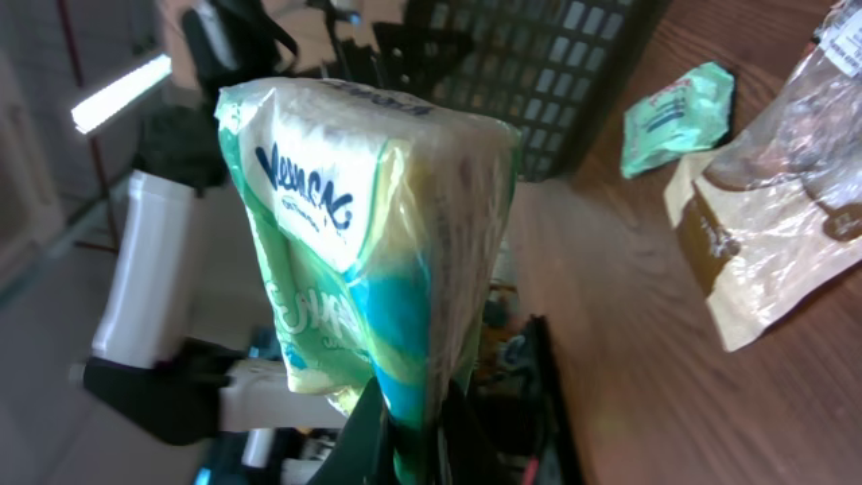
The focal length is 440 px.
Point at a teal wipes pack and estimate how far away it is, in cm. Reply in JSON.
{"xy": [678, 120], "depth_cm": 36.0}
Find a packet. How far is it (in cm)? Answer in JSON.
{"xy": [761, 196], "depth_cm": 27.1}
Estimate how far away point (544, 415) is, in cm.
48.4
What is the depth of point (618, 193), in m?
0.48
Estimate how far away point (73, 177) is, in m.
2.82
